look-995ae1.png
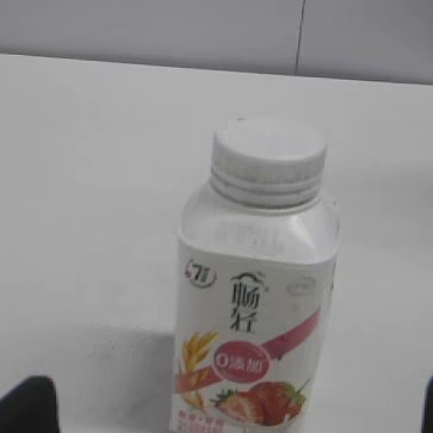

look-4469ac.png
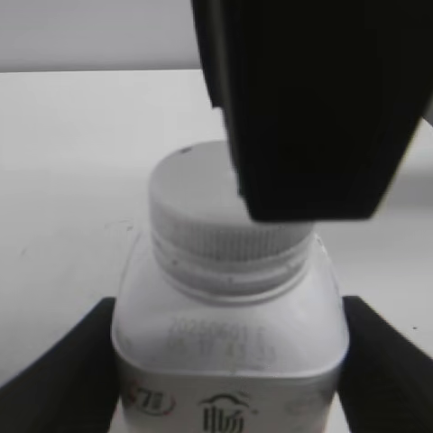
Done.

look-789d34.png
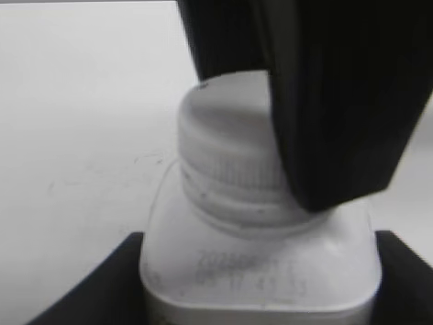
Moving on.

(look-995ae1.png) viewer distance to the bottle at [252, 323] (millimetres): 207
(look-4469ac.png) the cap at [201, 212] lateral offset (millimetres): 6 left
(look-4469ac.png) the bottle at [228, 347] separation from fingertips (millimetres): 25
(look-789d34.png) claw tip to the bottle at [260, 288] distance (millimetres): 26
